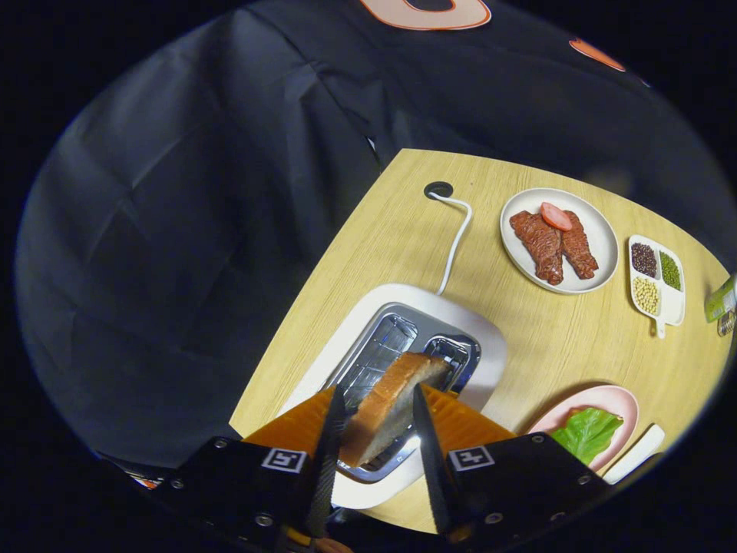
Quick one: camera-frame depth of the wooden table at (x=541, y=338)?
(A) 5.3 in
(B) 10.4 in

B

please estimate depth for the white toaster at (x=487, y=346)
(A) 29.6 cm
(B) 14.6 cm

B

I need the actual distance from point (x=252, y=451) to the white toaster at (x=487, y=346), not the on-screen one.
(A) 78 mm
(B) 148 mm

B

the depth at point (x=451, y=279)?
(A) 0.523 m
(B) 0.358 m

B

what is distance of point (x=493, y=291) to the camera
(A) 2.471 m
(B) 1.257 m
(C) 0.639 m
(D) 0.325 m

D

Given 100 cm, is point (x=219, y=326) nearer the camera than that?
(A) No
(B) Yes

B

